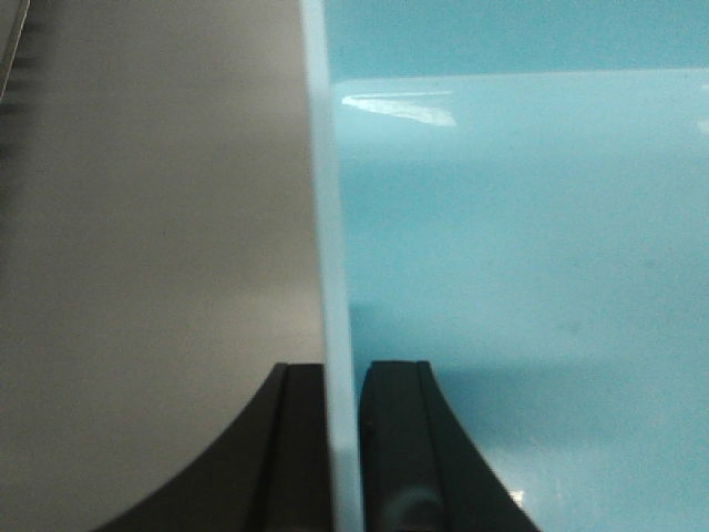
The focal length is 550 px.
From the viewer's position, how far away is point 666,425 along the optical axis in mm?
175

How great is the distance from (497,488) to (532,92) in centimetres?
16.1

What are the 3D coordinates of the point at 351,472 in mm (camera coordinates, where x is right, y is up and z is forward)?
(2, -31, 74)

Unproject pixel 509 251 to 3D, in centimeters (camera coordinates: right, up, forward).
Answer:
(5.9, -0.3, 18.8)

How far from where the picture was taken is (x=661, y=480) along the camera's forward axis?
0.559ft

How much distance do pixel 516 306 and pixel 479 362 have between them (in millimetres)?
23

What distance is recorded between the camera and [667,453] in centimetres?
17.3

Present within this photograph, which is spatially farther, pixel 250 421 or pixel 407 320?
pixel 407 320

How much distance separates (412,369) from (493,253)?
3.95 inches

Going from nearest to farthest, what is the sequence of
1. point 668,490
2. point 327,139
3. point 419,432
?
point 419,432
point 327,139
point 668,490

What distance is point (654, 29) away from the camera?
0.183 m

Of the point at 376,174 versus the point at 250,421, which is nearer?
the point at 250,421

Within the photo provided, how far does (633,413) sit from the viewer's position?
0.175 meters

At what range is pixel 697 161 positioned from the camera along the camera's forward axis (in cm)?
19.3

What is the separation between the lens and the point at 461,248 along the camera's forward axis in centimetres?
18.9

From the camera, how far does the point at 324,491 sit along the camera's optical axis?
0.073 meters

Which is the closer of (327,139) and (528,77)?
(327,139)

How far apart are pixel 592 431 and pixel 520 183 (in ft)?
0.277

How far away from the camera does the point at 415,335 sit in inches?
7.19

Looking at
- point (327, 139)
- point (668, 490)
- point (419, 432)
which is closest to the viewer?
point (419, 432)

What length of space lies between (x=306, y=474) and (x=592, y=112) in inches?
6.95

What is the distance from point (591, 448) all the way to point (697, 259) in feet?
0.240

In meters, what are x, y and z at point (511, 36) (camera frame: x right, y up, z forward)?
(0.057, 0.067, 0.179)
